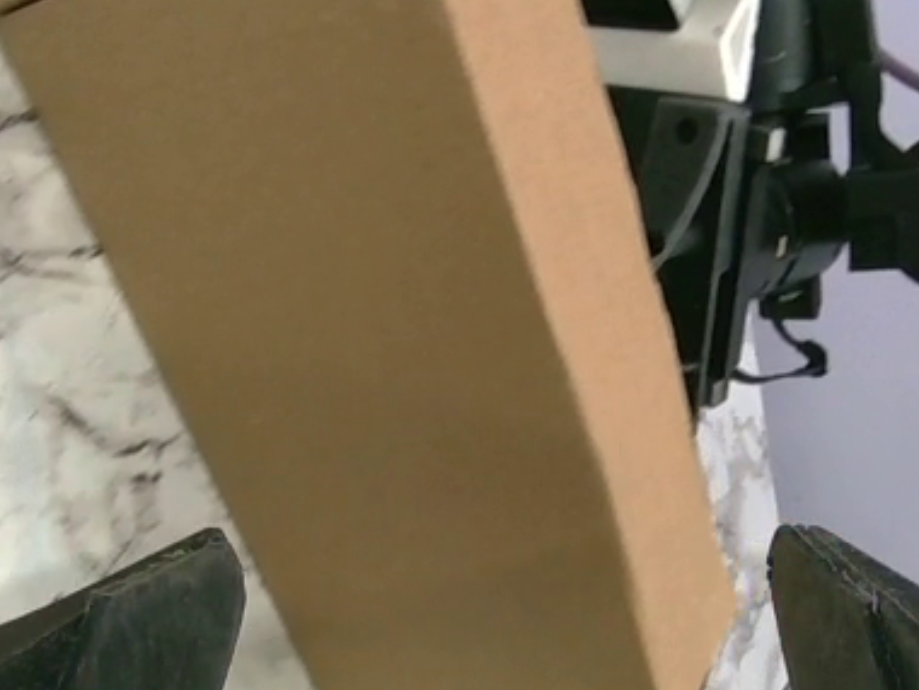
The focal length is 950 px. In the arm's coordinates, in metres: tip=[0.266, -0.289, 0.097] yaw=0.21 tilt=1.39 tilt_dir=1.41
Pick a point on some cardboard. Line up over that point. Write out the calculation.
Cardboard: at (313, 83)
Going straight down, the gripper lands at: (118, 583)
Offset right in the image ~ -0.028 m (measured parallel to the ground, though from here the point appears right of the landing spot)
Offset up in the image ~ 0.075 m
Image right, in the arm's axes = (cos(yaw), sin(yaw)) = (cos(0.21), sin(0.21)) = (0.978, 0.208)
Image up, in the arm's axes = (-sin(yaw), cos(yaw)) = (-0.208, 0.978)
Move = offset right * image right + offset up * image up = -0.028 * (0.978, 0.208) + 0.075 * (-0.208, 0.978) = (-0.043, 0.068) m
Goal = tip + move = (0.266, -0.289) + (-0.043, 0.068) = (0.223, -0.221) m
Length of the move = sqrt((-0.043)**2 + 0.068**2) = 0.080 m
Lined up already (within 0.02 m)? 0.080 >= 0.02, so no
